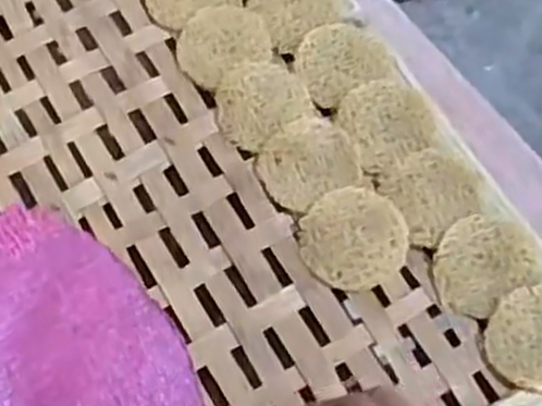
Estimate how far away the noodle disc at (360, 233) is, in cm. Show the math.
Opposite edges: (297, 238), (409, 238)
Real span ~ 8.8 cm
Span in pixels = 409 - 297 = 112 px
Focal length ~ 820 px
Distance from the camera = focal length * real span / span in pixels = 820 * 8.8 / 112 = 64.4 cm
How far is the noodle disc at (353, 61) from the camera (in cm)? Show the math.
Opposite edges: (301, 80), (382, 42)
Real span ~ 7.7 cm
Span in pixels = sqrt((382 - 301)**2 + (80 - 42)**2) = 89 px
Distance from the camera = focal length * real span / span in pixels = 820 * 7.7 / 89 = 70.9 cm
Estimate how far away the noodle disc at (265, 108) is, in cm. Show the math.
Opposite edges: (222, 130), (298, 78)
Real span ~ 7.8 cm
Span in pixels = sqrt((298 - 222)**2 + (130 - 78)**2) = 92 px
Distance from the camera = focal length * real span / span in pixels = 820 * 7.8 / 92 = 69.5 cm
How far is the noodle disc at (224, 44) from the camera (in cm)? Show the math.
Opposite edges: (179, 67), (263, 22)
Real span ~ 8.3 cm
Span in pixels = sqrt((263 - 179)**2 + (67 - 22)**2) = 95 px
Distance from the camera = focal length * real span / span in pixels = 820 * 8.3 / 95 = 71.6 cm
